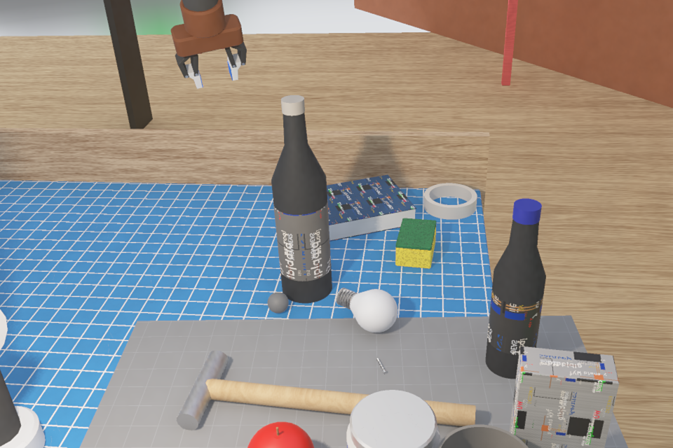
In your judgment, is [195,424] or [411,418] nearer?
[411,418]

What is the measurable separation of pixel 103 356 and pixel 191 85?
3.507 m

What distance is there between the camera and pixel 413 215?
3.810 feet

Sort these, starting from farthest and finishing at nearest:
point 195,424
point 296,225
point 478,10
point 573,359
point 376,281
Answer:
point 478,10 → point 376,281 → point 296,225 → point 195,424 → point 573,359

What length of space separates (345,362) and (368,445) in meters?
0.276

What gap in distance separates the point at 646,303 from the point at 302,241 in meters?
1.600

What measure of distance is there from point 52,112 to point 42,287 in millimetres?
3149

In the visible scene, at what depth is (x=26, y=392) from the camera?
0.852m

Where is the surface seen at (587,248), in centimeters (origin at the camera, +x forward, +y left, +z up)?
(242.1, -90.2, -9.0)

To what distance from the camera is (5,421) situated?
72.6 cm

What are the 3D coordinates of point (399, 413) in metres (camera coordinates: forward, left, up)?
(0.632, -0.060, -0.178)

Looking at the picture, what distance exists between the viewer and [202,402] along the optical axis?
0.794 meters

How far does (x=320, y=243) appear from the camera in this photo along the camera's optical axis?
948 millimetres

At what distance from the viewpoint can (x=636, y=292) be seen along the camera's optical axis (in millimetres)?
2186

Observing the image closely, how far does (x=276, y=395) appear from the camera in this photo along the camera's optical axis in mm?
797

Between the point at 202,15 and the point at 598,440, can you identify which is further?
the point at 202,15

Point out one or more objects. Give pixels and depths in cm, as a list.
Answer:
- hammer [287, 397]: 79.5 cm

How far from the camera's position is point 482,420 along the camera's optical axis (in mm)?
780
